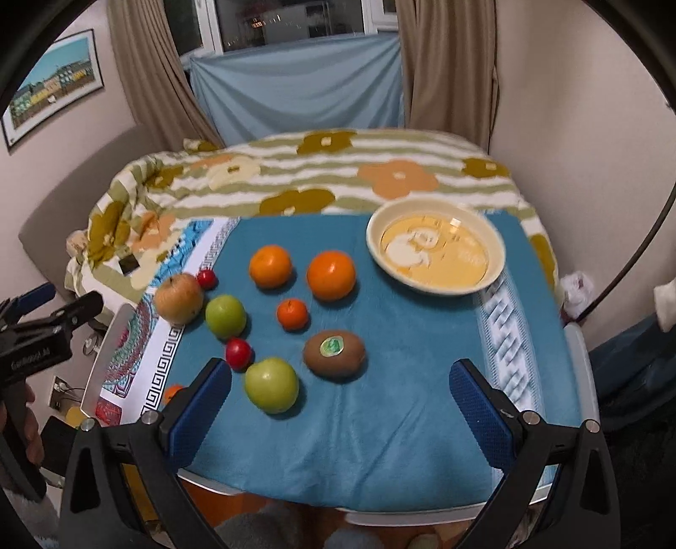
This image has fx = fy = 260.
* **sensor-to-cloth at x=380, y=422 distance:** 22.8 centimetres.
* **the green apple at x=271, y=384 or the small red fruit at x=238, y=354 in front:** The green apple.
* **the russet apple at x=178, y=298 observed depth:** 28.5 centimetres.
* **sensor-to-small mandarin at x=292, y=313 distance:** 28.7 centimetres.
